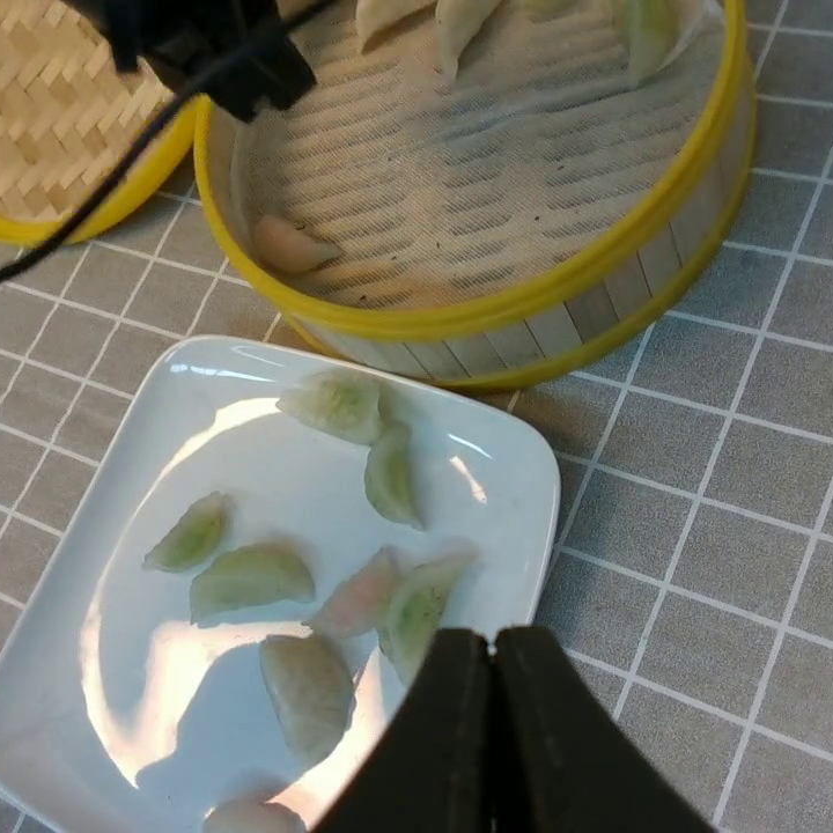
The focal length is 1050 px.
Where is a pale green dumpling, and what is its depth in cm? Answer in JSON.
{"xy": [255, 576], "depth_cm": 47.6}
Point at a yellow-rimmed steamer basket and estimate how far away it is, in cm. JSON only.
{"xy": [502, 339], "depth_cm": 44.4}
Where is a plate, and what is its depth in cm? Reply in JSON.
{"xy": [126, 736], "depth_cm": 48.0}
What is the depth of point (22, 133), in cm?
65.6
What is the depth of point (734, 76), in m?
0.43
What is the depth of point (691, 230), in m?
0.44
